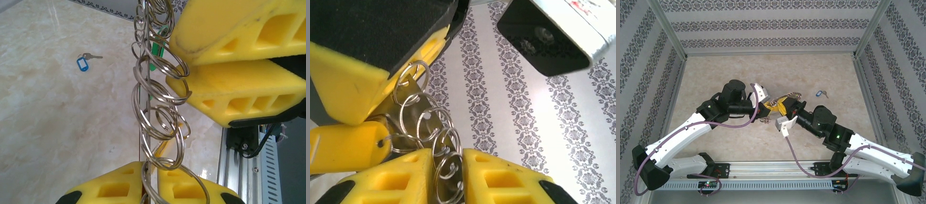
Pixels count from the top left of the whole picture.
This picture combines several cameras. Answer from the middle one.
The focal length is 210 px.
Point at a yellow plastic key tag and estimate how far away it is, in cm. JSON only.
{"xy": [340, 146], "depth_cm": 8.9}
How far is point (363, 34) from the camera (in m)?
0.075
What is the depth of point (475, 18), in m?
0.847
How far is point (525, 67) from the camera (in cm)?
73.5
